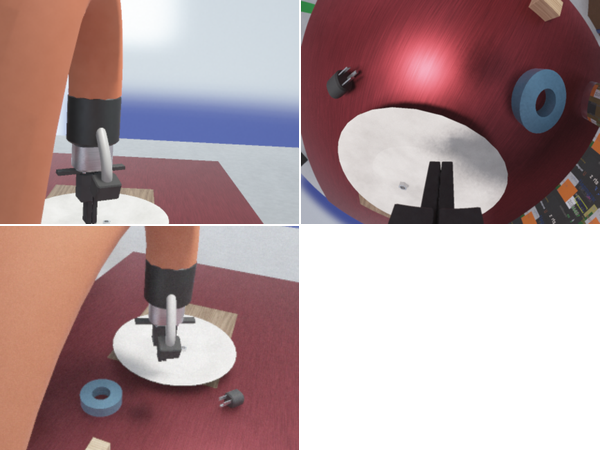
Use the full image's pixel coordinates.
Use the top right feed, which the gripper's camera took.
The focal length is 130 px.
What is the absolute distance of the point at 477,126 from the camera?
0.136m

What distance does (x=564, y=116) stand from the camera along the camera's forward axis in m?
0.132

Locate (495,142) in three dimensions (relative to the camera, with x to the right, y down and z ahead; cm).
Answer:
(5.4, 3.7, 14.3)

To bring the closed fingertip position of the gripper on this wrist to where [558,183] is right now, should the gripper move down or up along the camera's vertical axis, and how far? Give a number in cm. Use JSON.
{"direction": "down", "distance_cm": 13.6}

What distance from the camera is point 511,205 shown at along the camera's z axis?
20.4 centimetres

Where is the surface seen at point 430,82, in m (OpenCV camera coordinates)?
(-0.019, -0.029, 0.120)

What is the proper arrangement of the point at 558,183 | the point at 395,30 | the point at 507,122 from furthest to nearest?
the point at 558,183 > the point at 507,122 > the point at 395,30

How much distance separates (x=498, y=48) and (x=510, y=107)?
65mm

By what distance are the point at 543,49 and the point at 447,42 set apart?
4.34 inches

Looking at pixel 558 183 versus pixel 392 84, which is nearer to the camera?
pixel 392 84

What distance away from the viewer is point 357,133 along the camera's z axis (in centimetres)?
11.9

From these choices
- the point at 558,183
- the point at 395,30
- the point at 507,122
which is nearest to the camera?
the point at 395,30

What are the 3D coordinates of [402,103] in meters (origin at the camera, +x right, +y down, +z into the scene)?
(-0.051, -0.009, 0.127)

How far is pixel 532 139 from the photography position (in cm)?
14.3

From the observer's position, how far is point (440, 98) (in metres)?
0.125

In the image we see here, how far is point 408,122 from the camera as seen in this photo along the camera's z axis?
4.45 inches

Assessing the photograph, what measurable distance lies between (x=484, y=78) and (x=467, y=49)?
0.033 metres

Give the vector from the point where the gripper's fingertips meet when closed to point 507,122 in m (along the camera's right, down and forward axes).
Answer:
(0.071, -0.030, 0.053)

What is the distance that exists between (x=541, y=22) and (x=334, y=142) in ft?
1.148

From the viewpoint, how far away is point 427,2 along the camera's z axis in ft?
0.299

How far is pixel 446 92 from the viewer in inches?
4.84

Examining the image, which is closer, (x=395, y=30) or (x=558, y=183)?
(x=395, y=30)

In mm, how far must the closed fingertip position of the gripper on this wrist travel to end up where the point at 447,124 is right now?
42

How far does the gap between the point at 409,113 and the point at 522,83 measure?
4.33 inches

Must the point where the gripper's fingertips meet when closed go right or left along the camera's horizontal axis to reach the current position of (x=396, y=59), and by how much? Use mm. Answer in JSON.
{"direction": "left", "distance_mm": 48}

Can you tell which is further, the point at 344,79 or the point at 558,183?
the point at 558,183

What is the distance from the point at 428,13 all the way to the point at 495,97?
0.110 m
